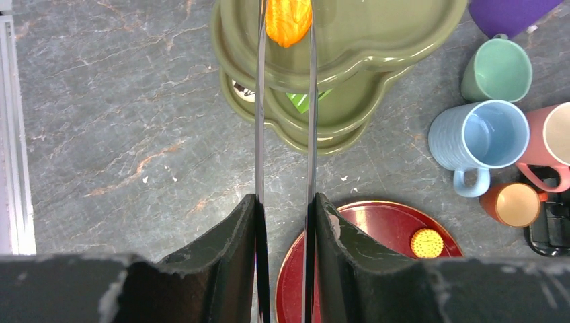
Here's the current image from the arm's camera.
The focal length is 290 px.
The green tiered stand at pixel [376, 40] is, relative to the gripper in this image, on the right.
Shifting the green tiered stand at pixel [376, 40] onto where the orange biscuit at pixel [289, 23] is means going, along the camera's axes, 2.5 in left, 0.4 in up and 0.2 in back.
